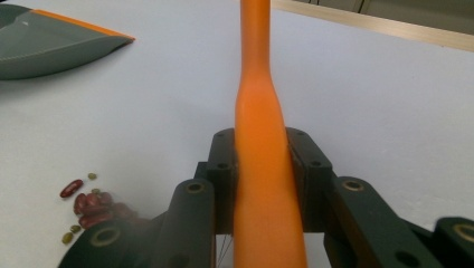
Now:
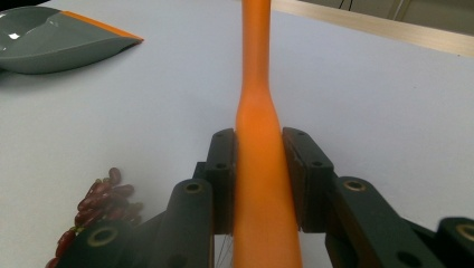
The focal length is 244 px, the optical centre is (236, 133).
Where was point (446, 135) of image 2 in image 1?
[447, 119]
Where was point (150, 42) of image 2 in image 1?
[142, 42]
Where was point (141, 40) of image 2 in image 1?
[132, 40]
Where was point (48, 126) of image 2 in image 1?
[45, 136]
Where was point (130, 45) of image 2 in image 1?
[121, 45]
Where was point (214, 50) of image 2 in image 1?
[212, 48]
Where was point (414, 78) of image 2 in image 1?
[407, 68]
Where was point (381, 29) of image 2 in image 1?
[365, 24]
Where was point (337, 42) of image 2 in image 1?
[331, 37]
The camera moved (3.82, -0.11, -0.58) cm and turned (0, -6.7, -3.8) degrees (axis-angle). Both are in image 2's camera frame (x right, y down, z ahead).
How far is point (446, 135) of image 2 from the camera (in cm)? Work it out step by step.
In image 1: (447, 119)
Lens distortion: small
With the camera's turn undone = (447, 119) rotated by (0, 6.7, 3.8) degrees = (503, 134)
Disparity in x = 503 - 446 = 57 px
Pixels from centre = 503 - 236 = 267 px
Depth = (focal length * move right - pixels from centre * move ahead) / disparity = (244 * 3.82 - 267 * (-0.58)) / 57 = (932.08 - (-154.86)) / 57 = 1086.94 / 57 = 19.1 cm
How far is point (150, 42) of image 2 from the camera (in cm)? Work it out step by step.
In image 1: (142, 42)
Lens distortion: small
With the camera's turn undone = (142, 42) rotated by (0, 6.7, 3.8) degrees = (179, 40)
Disparity in x = 179 - 150 = 29 px
Pixels from centre = 179 - 236 = -57 px
Depth = (focal length * move right - pixels from centre * move ahead) / disparity = (244 * 3.82 - (-57) * (-0.58)) / 29 = (932.08 - 33.06) / 29 = 899.02 / 29 = 31.0 cm
